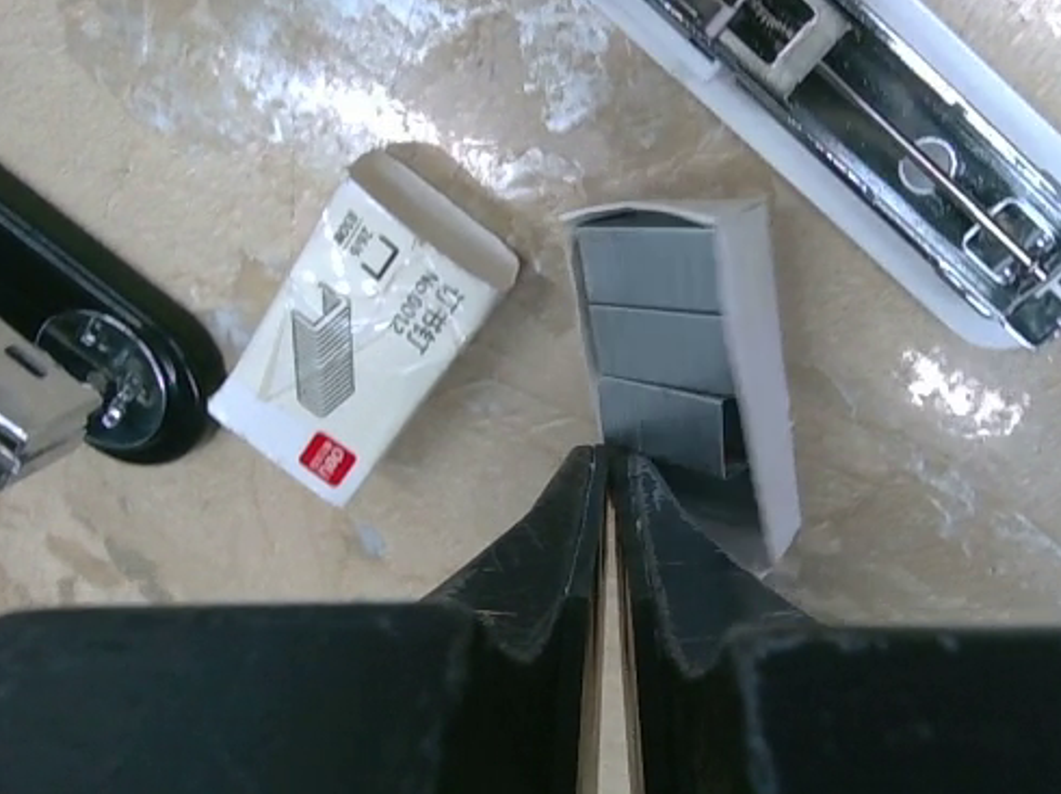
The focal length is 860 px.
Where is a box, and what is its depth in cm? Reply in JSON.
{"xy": [397, 280], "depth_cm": 13.4}
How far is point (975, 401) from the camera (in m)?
0.14
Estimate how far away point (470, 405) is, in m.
0.16
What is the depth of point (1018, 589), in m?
0.15
